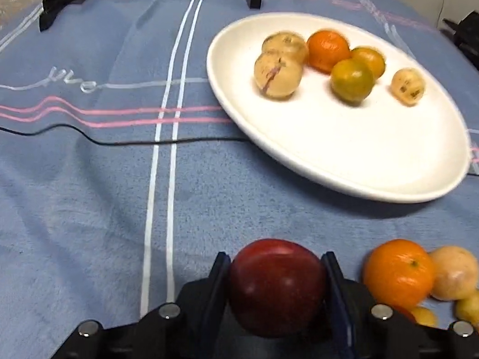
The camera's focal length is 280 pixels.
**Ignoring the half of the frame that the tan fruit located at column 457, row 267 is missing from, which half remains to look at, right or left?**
Right.

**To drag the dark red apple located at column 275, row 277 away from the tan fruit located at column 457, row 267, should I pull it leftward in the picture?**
Yes.

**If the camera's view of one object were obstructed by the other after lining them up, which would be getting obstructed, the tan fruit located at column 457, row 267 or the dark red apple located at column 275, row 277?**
The tan fruit.

